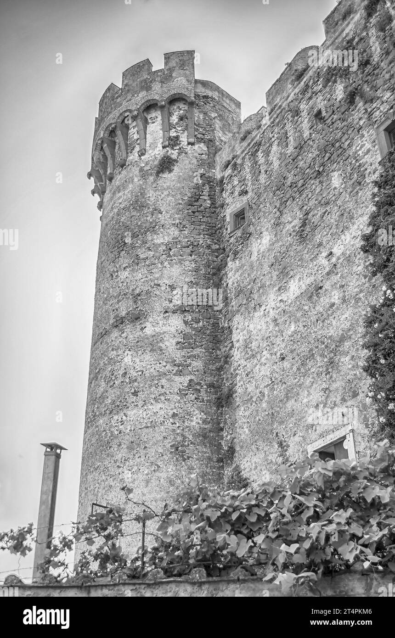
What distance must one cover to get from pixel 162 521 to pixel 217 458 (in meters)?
5.03

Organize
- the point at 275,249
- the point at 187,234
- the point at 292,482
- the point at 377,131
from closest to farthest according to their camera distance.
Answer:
the point at 292,482 → the point at 377,131 → the point at 275,249 → the point at 187,234

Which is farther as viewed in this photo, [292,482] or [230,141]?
[230,141]

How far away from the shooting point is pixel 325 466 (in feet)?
14.5

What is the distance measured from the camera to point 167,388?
1028cm

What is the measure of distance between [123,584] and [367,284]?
485cm

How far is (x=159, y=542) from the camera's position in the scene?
502 cm

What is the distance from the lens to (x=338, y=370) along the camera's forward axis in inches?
306

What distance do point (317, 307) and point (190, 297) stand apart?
3.29 m

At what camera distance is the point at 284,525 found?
14.1 feet

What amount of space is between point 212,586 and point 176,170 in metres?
9.82

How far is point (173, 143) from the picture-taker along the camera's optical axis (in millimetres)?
12953

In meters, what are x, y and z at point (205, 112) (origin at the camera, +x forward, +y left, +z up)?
(13.45, -0.17, 4.61)

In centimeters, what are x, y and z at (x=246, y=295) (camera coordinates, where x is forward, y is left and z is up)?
(1057, -86, 41)

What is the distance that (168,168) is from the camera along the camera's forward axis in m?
12.6

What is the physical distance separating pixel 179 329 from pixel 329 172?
3.76 metres

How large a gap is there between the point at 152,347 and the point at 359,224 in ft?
14.1

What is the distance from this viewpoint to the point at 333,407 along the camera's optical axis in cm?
771

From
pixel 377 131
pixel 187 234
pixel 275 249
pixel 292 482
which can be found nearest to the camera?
pixel 292 482

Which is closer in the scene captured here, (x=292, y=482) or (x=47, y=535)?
(x=292, y=482)

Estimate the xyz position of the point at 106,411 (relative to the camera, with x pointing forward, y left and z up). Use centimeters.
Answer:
(1051, 158, -161)

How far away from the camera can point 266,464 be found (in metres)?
8.77
